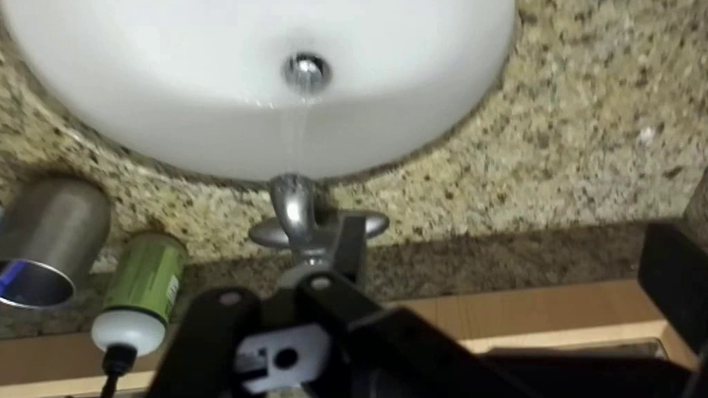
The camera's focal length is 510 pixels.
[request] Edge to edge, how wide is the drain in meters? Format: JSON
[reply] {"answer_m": 0.038}
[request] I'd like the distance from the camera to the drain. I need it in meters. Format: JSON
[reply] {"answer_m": 0.441}
